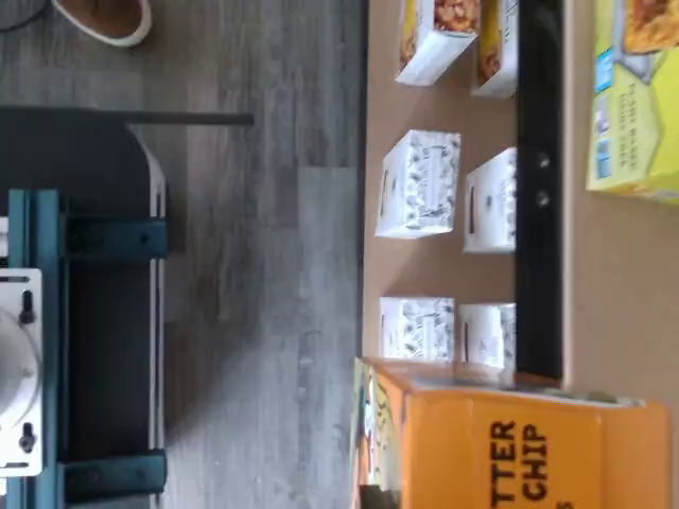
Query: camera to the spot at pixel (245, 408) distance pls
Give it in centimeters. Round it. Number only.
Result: 100
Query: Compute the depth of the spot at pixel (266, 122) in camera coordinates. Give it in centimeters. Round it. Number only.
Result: 102
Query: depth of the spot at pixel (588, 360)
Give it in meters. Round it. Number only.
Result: 0.31
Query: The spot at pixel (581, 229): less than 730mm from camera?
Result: yes
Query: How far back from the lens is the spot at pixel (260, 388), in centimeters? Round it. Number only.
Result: 100
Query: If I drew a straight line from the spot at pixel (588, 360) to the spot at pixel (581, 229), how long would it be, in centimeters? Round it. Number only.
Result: 6
